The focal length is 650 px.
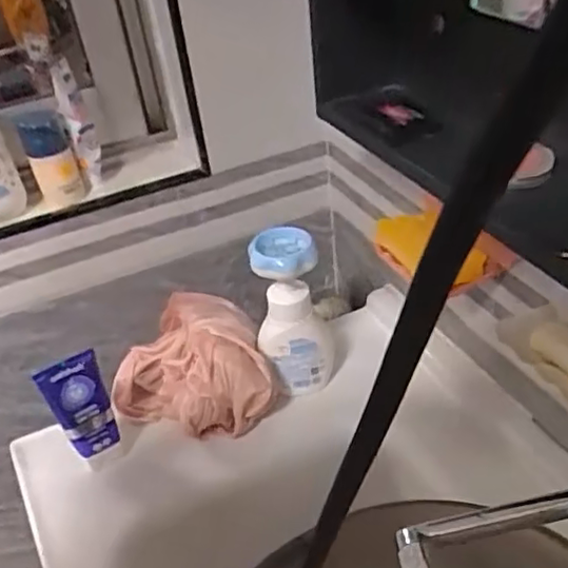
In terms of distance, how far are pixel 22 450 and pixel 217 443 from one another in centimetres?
21.6

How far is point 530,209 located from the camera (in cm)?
51.9

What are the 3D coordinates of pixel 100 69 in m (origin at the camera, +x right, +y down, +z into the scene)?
(-0.236, -0.266, 0.953)

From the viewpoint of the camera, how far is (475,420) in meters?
0.689

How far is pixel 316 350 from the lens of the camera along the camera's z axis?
28.80 inches

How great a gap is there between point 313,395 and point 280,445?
8.5cm

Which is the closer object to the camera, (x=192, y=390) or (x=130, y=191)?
(x=192, y=390)

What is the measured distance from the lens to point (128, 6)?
86.8cm

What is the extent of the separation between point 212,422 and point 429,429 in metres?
0.242

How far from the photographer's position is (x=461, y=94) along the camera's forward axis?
0.741 metres

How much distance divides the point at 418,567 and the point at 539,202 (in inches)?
11.54

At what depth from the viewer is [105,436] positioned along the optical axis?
66.9cm

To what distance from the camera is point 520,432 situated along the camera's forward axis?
65.6cm

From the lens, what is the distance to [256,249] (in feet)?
2.245

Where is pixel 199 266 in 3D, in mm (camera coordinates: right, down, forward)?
(-117, -16, 958)

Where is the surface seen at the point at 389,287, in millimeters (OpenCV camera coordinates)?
(144, 11, 889)

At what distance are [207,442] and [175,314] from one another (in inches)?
6.19

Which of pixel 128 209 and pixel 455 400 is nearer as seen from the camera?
pixel 455 400

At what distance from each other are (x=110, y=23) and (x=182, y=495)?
58.5 centimetres

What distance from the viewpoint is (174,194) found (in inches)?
34.75
